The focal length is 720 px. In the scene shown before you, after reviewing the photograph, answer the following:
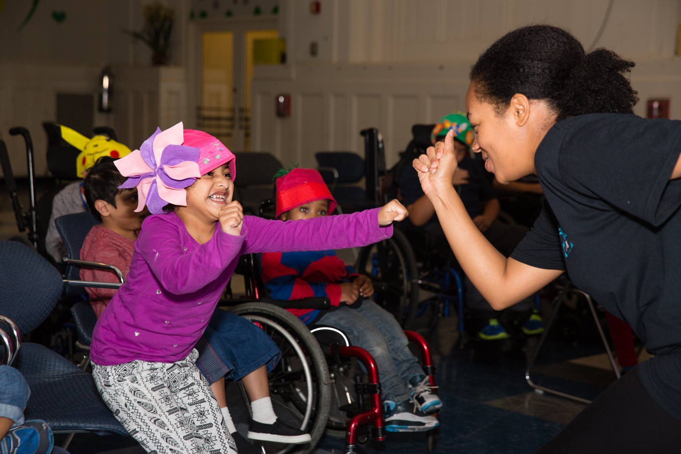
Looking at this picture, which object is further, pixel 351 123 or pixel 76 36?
pixel 76 36

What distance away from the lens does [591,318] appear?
160 inches

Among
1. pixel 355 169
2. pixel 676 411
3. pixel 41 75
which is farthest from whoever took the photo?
pixel 41 75

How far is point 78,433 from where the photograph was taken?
100 inches

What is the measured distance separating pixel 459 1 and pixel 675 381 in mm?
6519

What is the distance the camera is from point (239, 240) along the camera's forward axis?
1317 mm

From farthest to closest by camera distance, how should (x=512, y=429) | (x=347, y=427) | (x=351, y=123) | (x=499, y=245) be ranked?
(x=351, y=123), (x=499, y=245), (x=512, y=429), (x=347, y=427)

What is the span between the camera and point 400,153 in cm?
488

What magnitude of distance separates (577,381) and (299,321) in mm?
1636

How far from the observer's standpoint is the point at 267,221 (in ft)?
5.69

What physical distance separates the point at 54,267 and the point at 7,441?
54cm

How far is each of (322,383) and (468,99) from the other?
111 cm

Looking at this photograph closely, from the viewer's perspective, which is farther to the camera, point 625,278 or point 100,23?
point 100,23

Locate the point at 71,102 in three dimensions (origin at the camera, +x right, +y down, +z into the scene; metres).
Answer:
(-3.91, -1.81, 10.54)

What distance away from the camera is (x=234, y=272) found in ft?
8.52

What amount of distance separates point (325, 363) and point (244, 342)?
0.25 m

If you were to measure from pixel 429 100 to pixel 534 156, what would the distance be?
245 inches

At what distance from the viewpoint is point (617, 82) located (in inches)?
48.5

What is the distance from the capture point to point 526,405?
2.97 metres

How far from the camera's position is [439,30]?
23.9 ft

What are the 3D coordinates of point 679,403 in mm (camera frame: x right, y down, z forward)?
(504, 262, 1076)

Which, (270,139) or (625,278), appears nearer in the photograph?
(625,278)

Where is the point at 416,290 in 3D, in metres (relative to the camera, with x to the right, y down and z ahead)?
(0.37, 0.31, 3.56)
